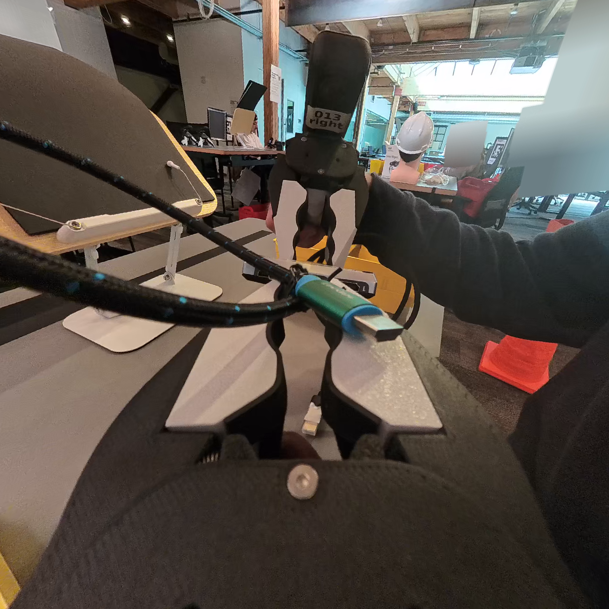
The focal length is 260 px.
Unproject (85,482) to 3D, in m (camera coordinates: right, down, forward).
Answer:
(-0.045, 0.037, 0.052)

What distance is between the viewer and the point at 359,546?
0.041 m

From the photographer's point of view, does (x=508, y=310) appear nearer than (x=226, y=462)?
No

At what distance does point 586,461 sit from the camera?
0.183 m

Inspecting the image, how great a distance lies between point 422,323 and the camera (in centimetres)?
48.6

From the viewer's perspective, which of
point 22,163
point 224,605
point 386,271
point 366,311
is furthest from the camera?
point 386,271

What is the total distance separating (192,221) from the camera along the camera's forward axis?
0.151m

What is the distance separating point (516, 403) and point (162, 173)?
1599 mm

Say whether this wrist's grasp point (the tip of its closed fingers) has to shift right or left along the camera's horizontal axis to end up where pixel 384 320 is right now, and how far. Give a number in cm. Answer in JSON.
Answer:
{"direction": "right", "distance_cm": 2.7}

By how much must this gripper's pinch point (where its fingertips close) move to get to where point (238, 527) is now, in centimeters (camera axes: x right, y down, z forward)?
(-1.1, 4.8, -10.0)

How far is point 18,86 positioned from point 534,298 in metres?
0.709

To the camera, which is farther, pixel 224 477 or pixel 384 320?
pixel 384 320

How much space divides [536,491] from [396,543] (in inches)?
10.17

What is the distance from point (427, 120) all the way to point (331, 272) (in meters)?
1.786

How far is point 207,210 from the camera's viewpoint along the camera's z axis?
47.7 cm

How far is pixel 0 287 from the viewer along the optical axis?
1.516 m

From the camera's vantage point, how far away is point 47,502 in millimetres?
221

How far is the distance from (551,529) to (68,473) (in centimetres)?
40.1

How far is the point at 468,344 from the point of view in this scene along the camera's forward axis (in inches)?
61.11

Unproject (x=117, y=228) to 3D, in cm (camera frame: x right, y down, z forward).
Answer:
(-24.8, -10.0, 33.8)

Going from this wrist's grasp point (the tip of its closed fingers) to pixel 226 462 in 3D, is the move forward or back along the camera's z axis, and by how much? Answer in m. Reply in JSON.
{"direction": "back", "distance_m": 0.091}

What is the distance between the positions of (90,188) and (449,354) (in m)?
1.644

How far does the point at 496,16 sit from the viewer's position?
440.1 centimetres

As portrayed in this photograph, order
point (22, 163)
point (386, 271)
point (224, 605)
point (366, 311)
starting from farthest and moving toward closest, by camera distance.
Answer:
point (386, 271), point (22, 163), point (366, 311), point (224, 605)

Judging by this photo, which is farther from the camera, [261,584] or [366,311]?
[366,311]

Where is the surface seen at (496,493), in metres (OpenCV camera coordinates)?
(0.038, 0.038, 0.051)

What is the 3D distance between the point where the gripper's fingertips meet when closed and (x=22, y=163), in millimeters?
391
